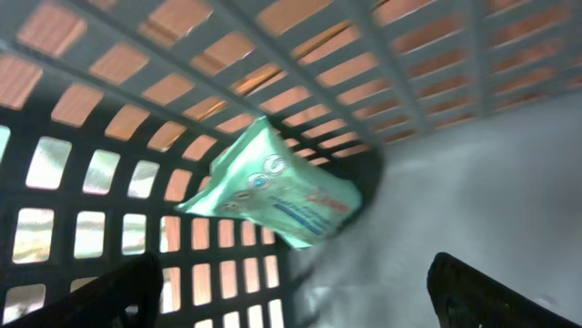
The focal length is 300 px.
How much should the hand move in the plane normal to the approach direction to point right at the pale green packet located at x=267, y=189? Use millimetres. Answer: 16 mm left, 24 mm down
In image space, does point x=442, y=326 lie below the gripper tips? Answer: yes
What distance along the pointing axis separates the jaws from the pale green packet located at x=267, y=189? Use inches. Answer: 3.5 in
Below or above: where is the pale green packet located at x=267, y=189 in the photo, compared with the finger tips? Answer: above
